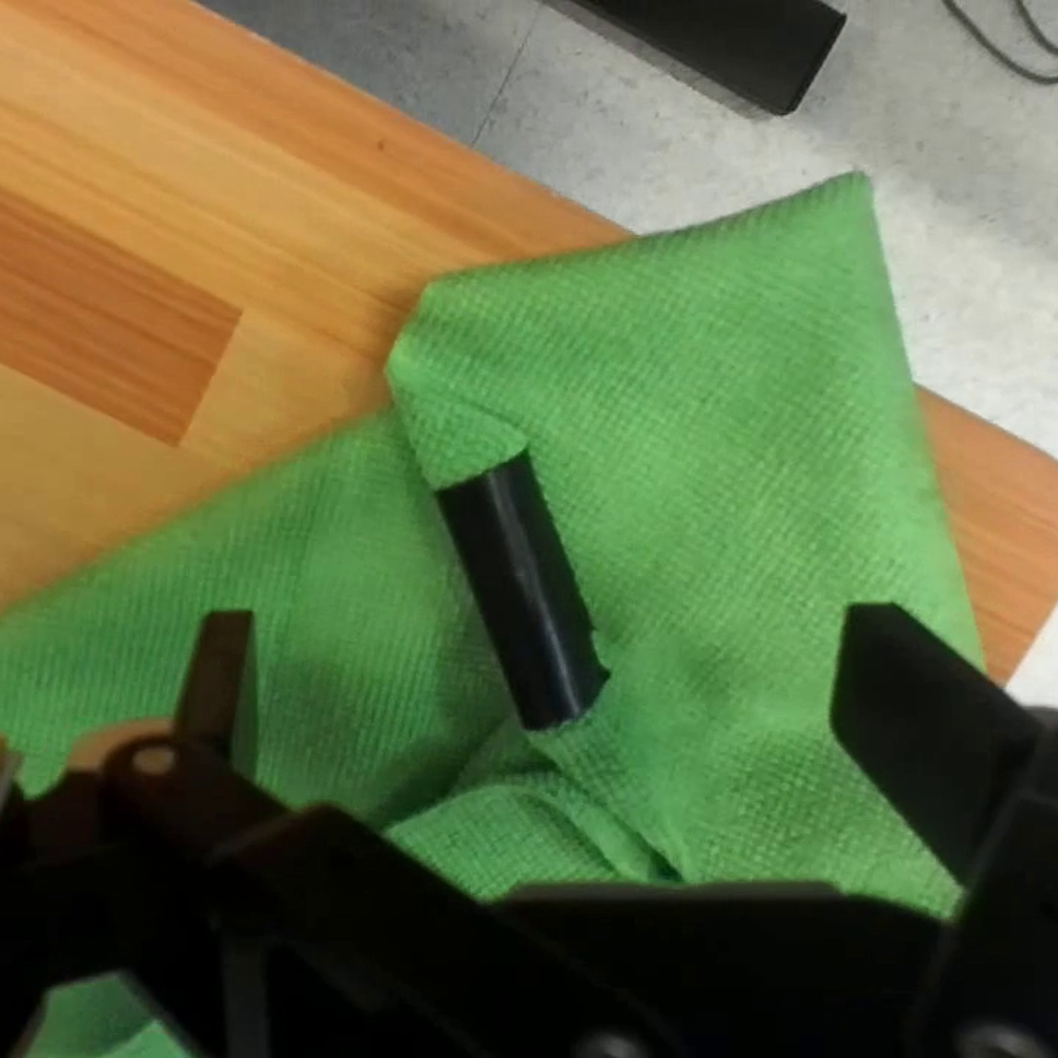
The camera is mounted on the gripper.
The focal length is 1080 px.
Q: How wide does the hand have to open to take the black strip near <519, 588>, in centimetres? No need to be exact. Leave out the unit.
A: 2
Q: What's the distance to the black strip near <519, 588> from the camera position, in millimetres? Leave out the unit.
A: 202
